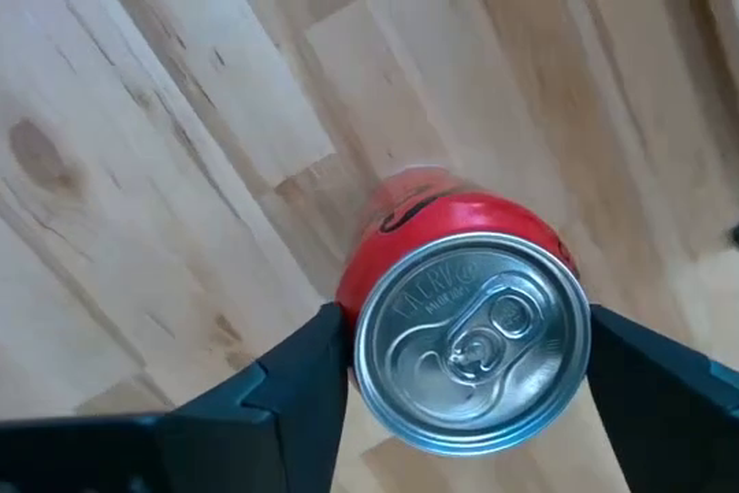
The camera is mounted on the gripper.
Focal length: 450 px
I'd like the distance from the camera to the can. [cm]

about 9.9 cm

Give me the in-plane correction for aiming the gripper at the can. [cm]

left: 0.5 cm; up: 1.0 cm

